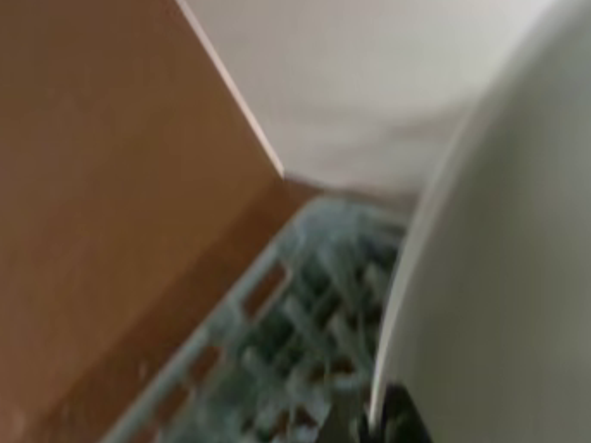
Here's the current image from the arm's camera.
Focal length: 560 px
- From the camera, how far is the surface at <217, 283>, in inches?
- Around 26.8 in.
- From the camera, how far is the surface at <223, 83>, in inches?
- Around 27.8 in.
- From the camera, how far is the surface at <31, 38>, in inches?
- Around 22.2 in.
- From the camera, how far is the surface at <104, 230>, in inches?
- Around 25.6 in.
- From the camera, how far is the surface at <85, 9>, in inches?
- Around 23.1 in.
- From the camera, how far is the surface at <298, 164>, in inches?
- Around 29.8 in.
